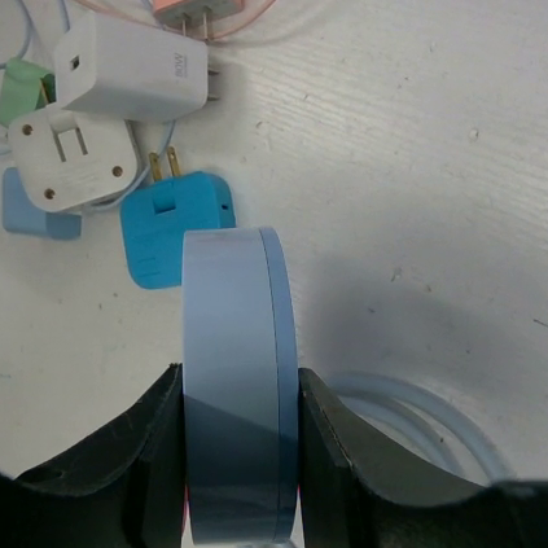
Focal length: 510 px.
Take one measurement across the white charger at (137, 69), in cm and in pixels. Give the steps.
True size ≈ 7.5 cm
Edge pixels: (54, 56), (208, 81)
Size in the image = √((208 - 54)² + (81 - 56)²) = 156 px
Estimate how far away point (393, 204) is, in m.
0.23
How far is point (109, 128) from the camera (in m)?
0.27
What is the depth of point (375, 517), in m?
0.06
